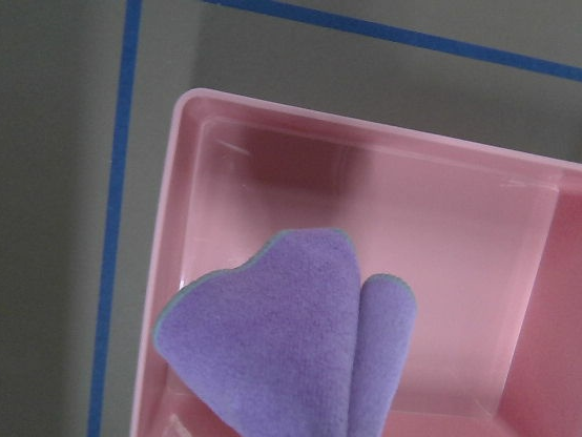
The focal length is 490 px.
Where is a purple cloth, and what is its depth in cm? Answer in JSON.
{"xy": [293, 352], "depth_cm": 18.1}
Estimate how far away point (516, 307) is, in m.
0.425
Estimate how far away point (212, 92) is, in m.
0.256
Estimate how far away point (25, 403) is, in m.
0.382
